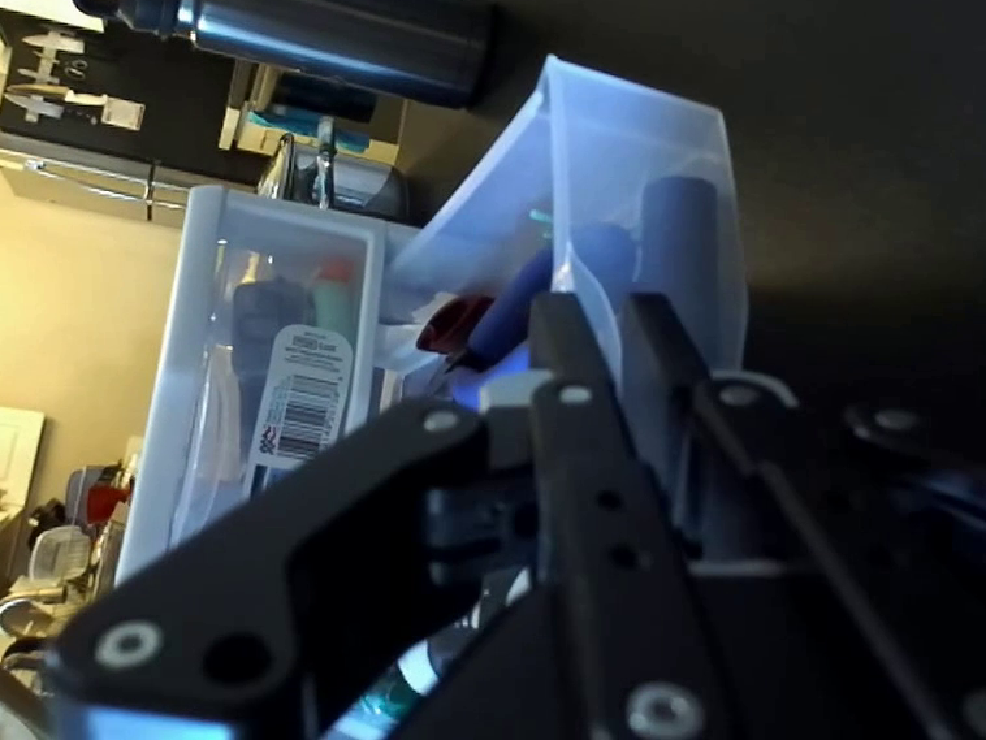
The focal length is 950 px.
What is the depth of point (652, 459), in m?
0.146
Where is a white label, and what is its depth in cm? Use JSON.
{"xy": [307, 380], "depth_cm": 33.8}
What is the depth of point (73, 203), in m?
3.849
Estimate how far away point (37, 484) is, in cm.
370.4
